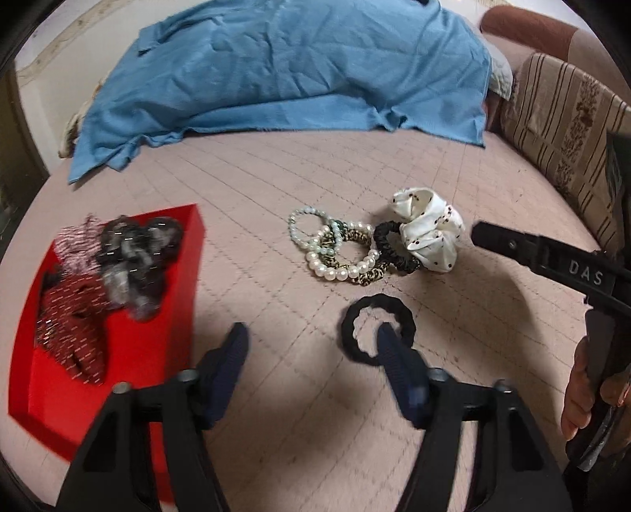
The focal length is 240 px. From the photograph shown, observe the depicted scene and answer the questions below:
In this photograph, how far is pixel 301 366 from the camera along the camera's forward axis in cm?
15.4

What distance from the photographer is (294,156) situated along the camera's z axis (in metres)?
0.312

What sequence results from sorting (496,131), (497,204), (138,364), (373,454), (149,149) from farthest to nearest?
(496,131), (149,149), (497,204), (138,364), (373,454)

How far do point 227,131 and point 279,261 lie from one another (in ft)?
1.069

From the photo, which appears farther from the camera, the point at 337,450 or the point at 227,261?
the point at 227,261

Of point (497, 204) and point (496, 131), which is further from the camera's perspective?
point (496, 131)

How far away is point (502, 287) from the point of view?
190mm

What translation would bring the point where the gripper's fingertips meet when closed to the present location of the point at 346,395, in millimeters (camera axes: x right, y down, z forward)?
(22, 51, 11)

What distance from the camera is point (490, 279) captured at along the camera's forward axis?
197mm

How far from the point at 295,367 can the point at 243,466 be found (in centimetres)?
8.0

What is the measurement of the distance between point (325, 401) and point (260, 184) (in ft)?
0.790

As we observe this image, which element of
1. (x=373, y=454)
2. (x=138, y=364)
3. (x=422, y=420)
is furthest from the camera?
(x=138, y=364)

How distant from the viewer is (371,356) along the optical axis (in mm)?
159

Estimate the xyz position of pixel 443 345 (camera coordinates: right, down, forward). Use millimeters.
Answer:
(100, 63, 160)

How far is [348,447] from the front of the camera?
11.8 centimetres

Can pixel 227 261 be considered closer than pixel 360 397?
No

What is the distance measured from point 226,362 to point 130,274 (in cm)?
13.0

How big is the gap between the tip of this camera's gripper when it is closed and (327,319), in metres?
0.048

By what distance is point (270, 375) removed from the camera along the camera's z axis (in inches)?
5.89

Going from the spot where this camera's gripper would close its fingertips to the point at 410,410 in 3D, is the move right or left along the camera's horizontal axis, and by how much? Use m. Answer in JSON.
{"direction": "right", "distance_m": 0.033}

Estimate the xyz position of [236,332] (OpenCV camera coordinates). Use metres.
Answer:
(-0.033, 0.029, 0.098)

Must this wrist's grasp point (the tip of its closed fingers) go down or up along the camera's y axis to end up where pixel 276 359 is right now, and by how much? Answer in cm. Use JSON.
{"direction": "down", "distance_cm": 3.1}

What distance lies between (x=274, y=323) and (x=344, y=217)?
12.9 centimetres

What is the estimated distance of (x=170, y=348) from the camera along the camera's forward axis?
0.124m

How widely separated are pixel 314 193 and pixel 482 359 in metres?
0.236

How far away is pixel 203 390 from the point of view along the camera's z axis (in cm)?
6.6

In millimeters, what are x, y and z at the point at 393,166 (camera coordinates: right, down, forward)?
(112, -137, 306)
